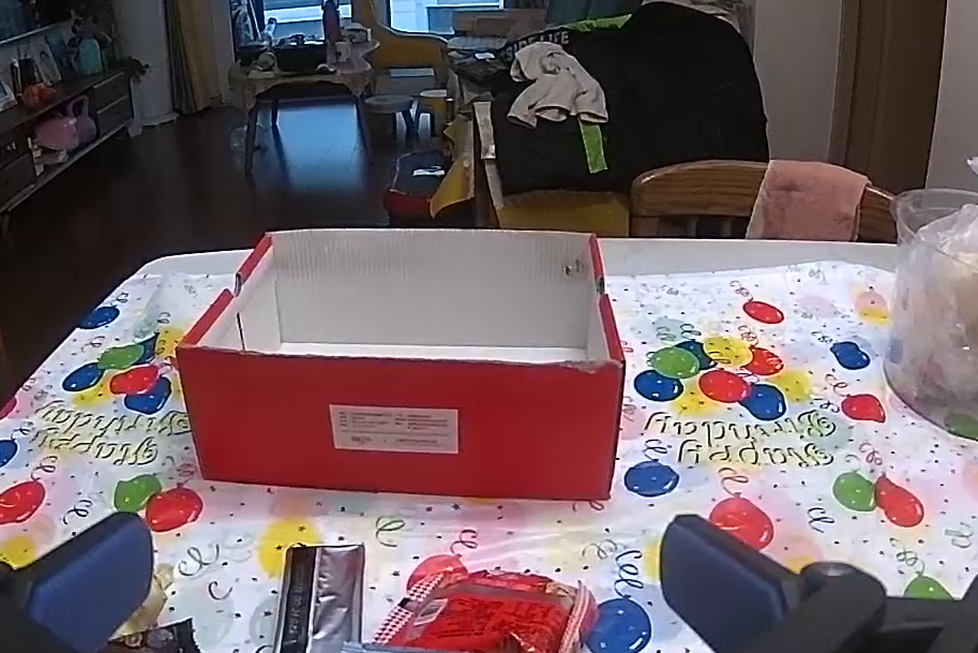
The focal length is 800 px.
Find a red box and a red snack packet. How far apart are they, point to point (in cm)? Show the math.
Red box: at (376, 365), depth ≈ 47.8 cm
Red snack packet: at (520, 626), depth ≈ 36.3 cm
Offset in the image plane ≈ 14.2 cm
Depth offset = 47.8 - 36.3 = 11.5 cm
Total distance = sqrt(offset in the image plane^2 + depth offset^2) = sqrt(14.2^2 + 11.5^2) = 18.3 cm
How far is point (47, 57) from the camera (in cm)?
390.7
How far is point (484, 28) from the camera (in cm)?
454.4
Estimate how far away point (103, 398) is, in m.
0.652
